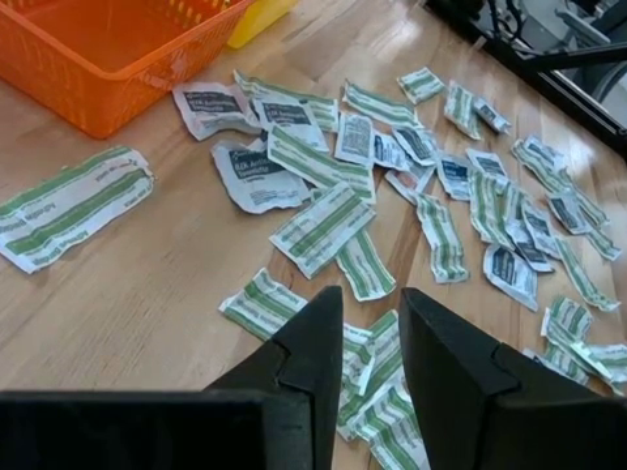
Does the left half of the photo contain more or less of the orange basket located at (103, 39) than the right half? More.
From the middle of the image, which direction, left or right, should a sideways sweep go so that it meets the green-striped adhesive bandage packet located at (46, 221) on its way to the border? Left.
